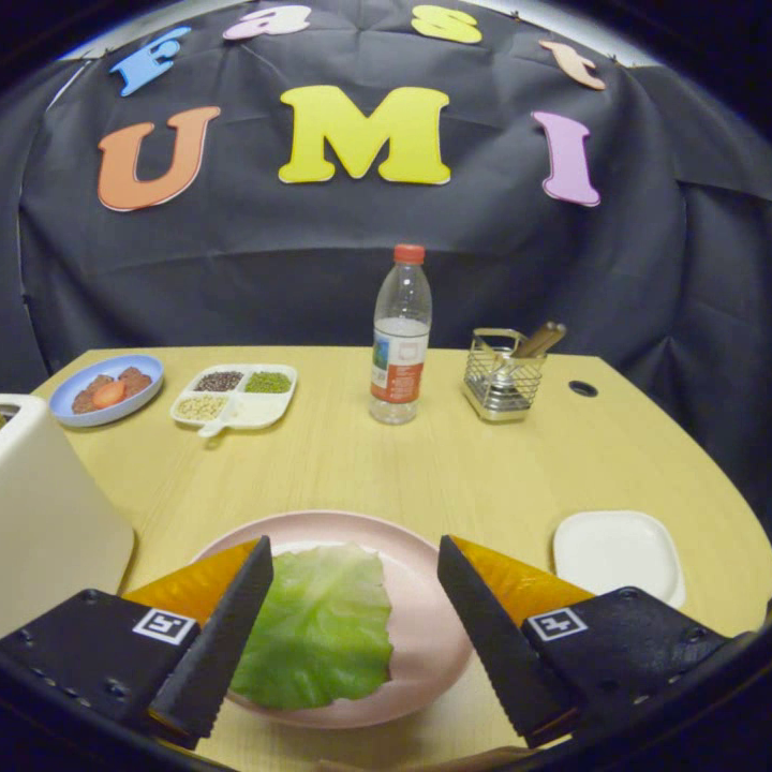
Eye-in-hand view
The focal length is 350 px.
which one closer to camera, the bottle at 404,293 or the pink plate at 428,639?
The pink plate.
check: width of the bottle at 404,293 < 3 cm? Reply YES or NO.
NO.
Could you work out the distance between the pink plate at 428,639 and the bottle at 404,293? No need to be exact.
36 cm.
